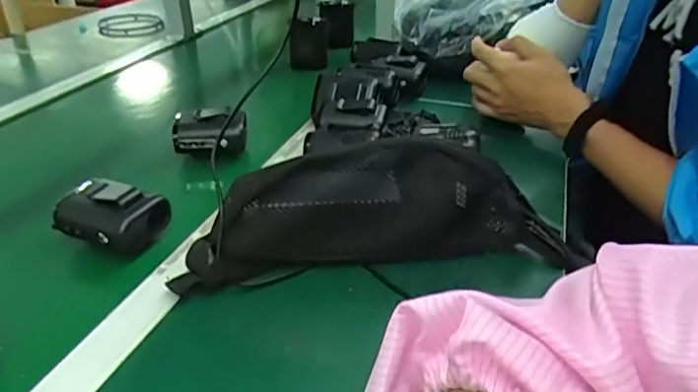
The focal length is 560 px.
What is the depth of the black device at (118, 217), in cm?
51.6
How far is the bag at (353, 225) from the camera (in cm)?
47.4
